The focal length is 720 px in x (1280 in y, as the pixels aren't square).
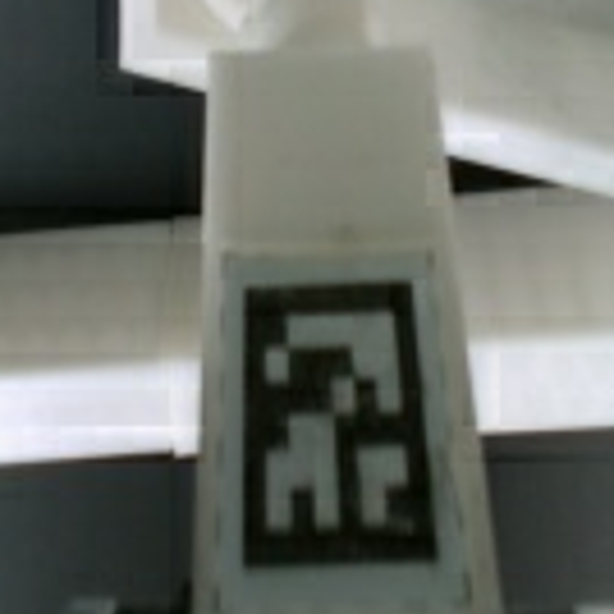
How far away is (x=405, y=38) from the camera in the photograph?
0.536ft

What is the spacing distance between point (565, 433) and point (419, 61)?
174mm

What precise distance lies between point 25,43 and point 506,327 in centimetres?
12.8

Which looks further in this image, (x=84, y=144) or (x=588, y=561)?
(x=588, y=561)

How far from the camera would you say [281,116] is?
85mm

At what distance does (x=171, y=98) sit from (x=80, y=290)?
4.1 cm

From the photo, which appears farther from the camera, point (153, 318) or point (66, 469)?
point (66, 469)

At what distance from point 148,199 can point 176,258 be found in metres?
0.01

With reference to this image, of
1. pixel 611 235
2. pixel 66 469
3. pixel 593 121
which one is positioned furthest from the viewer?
pixel 66 469

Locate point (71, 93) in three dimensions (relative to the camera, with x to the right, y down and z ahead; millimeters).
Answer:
(-62, -31, 188)

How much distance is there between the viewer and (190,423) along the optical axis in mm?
199

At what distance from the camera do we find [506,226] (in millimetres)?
194

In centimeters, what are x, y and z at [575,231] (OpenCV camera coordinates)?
(7.0, -1.1, 19.2)

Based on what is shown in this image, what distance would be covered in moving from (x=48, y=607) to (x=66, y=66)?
0.16 metres

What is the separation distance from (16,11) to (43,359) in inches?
2.03

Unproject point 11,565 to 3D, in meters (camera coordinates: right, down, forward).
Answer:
(-0.115, 0.057, 0.282)

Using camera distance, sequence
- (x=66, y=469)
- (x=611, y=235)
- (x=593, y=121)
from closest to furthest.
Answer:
(x=593, y=121) → (x=611, y=235) → (x=66, y=469)

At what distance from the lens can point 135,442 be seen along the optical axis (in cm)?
20.2

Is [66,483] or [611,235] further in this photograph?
[66,483]

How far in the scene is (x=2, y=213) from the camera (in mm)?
205

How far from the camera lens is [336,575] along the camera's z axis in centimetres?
6.7

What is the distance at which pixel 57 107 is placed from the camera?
0.622ft

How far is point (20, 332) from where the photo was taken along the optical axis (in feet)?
0.64
